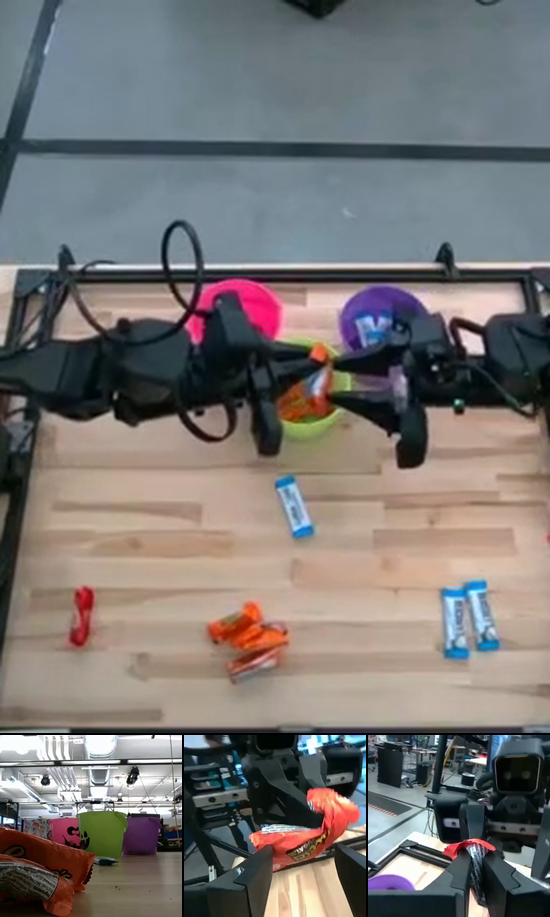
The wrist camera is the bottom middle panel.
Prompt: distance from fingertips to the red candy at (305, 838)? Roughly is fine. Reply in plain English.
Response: Straight-line range from the fingertips to the red candy at (305, 838): 1 cm.

